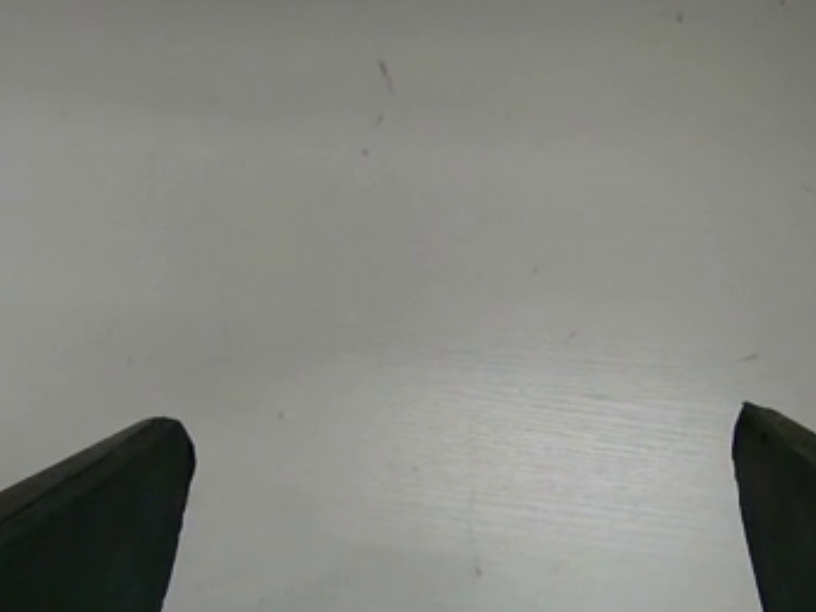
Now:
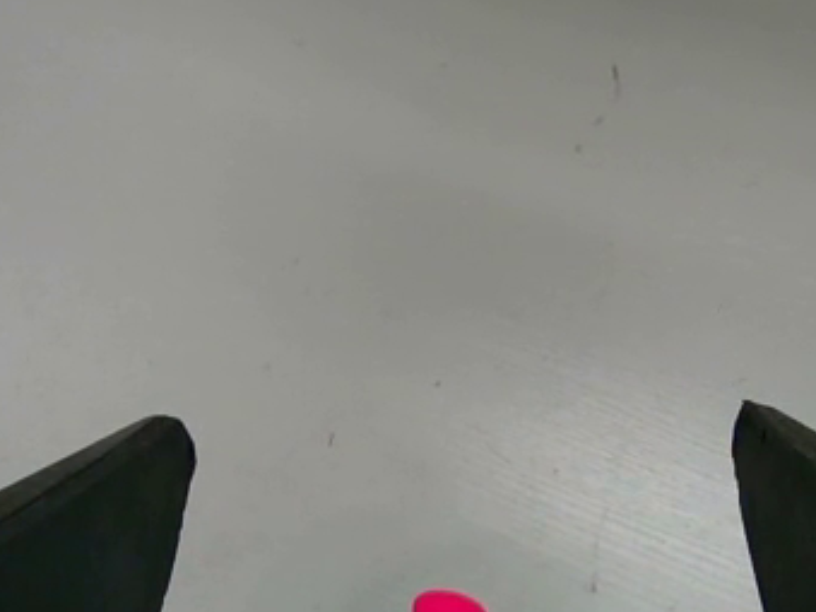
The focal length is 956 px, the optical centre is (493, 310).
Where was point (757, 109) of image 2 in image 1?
[527, 73]
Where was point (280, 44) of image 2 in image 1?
[40, 118]
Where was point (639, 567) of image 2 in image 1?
[516, 539]
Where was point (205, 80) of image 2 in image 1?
out of view
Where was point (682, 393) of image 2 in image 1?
[519, 362]
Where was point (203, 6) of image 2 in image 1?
out of view
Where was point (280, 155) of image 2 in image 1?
[67, 230]
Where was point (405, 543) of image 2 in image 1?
[285, 580]
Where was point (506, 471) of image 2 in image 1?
[368, 482]
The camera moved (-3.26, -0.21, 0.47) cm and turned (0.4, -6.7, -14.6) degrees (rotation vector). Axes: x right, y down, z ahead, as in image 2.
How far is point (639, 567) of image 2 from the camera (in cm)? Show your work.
In image 1: (516, 539)
Lens distortion: small
Without the rotation = (516, 539) rotated by (-0.4, 6.7, 14.6) degrees = (567, 560)
Parallax in x = 567 − 639 = -72 px
Pixels from centre = 567 − 493 = 74 px
Depth = (focal length × move right − pixels from centre × move ahead) / parallax = (956 × (-3.26) − 74 × 0.47) / (-72) = (-3116.56 − 34.78) / (-72) = -3151.34 / (-72) = 43.8 cm
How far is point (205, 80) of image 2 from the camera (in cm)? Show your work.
In image 1: out of view, so can't triangulate
Depth by eye ≈ 54.8 cm
